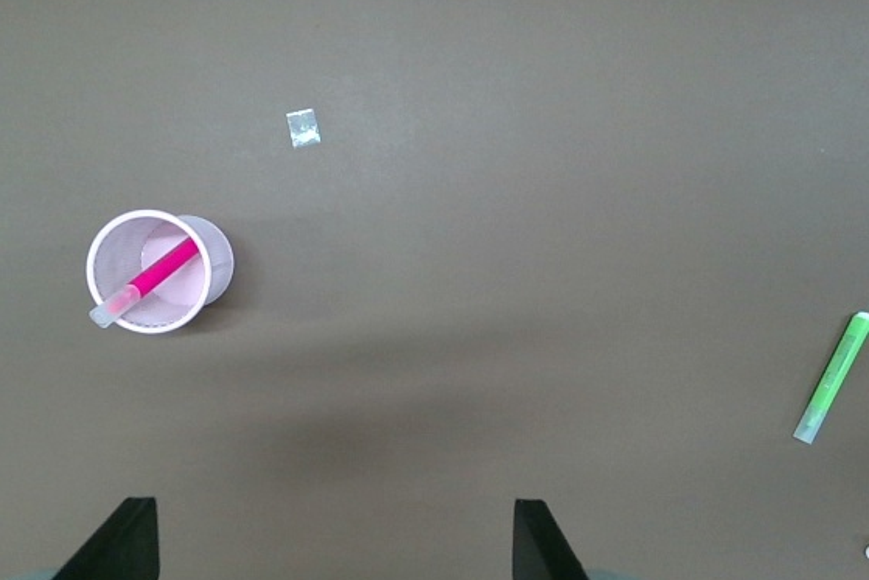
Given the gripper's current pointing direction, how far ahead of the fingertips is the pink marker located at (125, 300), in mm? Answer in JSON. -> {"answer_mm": 270}
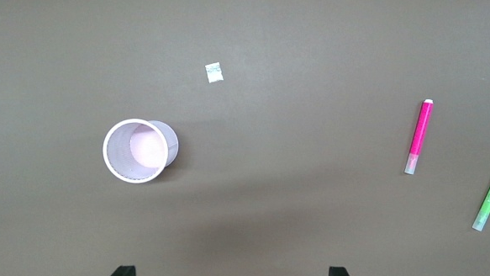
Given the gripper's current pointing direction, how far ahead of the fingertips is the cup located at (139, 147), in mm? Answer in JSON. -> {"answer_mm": 379}
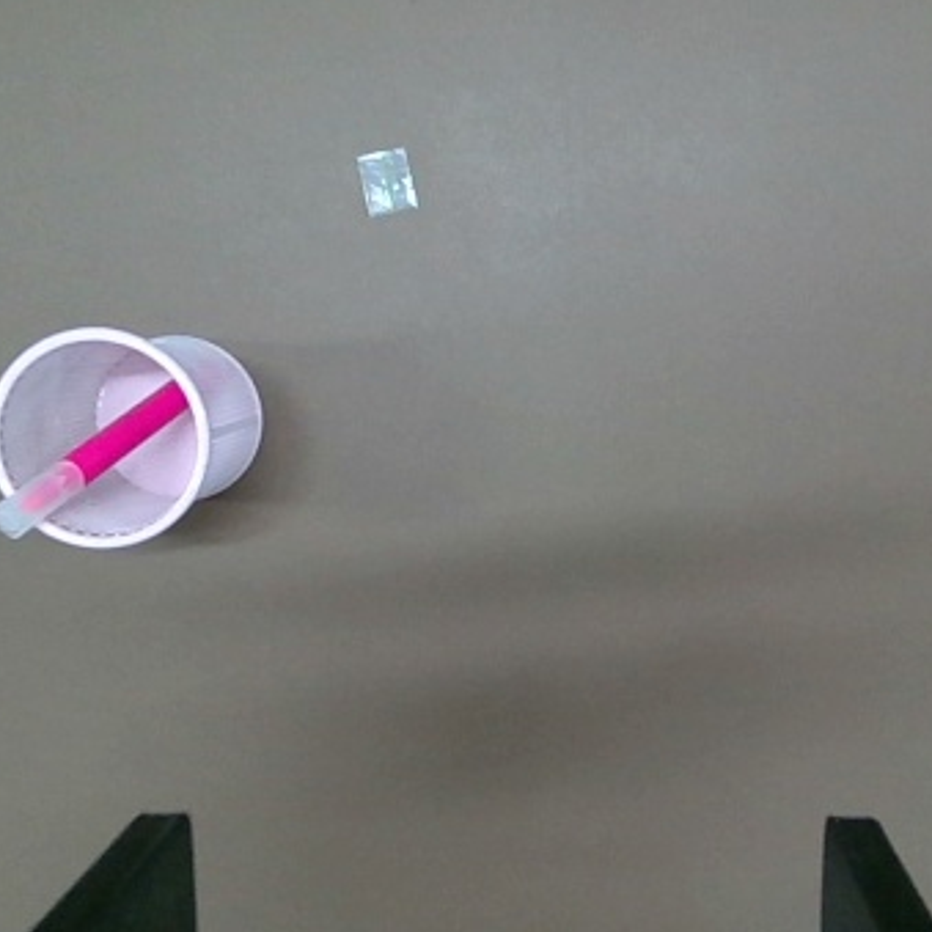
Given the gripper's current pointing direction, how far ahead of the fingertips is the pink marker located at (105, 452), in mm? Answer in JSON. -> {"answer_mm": 291}
